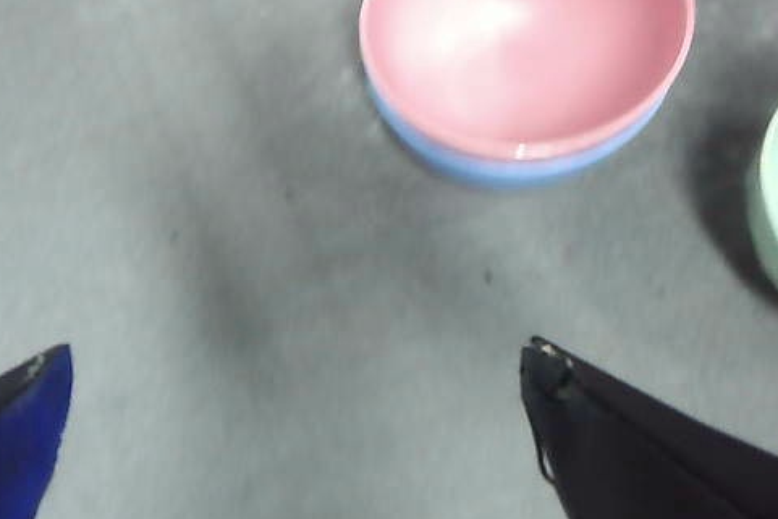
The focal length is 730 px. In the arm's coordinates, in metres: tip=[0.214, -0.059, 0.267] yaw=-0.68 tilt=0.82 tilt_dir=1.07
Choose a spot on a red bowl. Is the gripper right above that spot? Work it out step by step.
Red bowl: at (528, 12)
Going straight down, the gripper lands at: (400, 495)
Error right in the picture ≈ 0.093 m
Error up in the picture ≈ 0.257 m
Picture right, in the arm's axes = (cos(yaw), sin(yaw)) = (cos(-0.68), sin(-0.68)) = (0.778, -0.629)
Picture up, in the arm's axes = (-sin(yaw), cos(yaw)) = (0.629, 0.778)
Move = error right × picture right + error up × picture up = 0.093 × (0.778, -0.629) + 0.257 × (0.629, 0.778) = (0.234, 0.141) m
Target = tip + move = (0.214, -0.059) + (0.234, 0.141) = (0.448, 0.082) m
Distance to move = √(0.234² + 0.141²) = 0.273 m
Lined up (within 0.02 m)? 0.273 ≥ 0.02, so no
